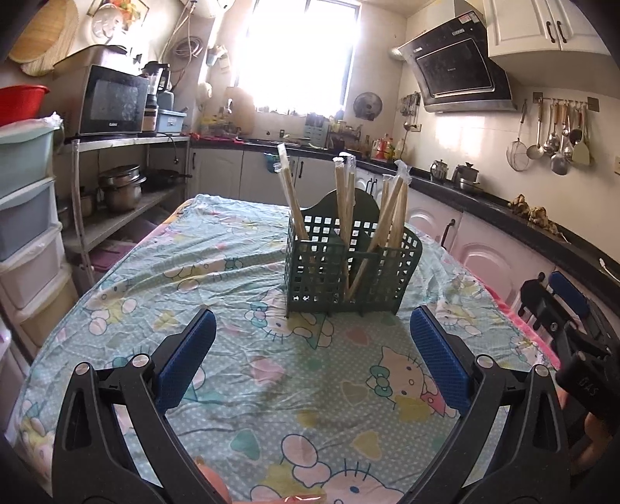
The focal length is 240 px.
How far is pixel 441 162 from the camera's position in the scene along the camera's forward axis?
3.848 ft

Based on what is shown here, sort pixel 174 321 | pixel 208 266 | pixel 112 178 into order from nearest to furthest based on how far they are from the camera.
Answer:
pixel 174 321 → pixel 208 266 → pixel 112 178

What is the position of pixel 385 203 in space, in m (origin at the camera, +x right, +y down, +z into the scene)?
(0.113, -0.065, 0.339)

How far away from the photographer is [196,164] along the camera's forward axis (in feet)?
5.13

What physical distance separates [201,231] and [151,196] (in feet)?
3.21

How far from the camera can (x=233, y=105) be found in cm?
181.9

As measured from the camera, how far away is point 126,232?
1008 mm

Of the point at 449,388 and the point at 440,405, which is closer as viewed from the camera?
the point at 449,388

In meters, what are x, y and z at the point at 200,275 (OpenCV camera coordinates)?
(-0.170, 0.044, 0.344)

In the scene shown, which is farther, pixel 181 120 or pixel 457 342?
pixel 181 120

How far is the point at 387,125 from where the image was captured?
2.09m

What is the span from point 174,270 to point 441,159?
5.762ft

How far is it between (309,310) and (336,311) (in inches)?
1.55

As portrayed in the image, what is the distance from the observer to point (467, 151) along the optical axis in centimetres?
118.4

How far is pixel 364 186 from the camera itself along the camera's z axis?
4.960 ft

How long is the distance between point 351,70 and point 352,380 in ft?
8.30

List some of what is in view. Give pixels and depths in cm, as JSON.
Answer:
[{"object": "light basket", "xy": [349, 268], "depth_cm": 30.0}]

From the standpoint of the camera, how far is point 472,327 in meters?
0.31
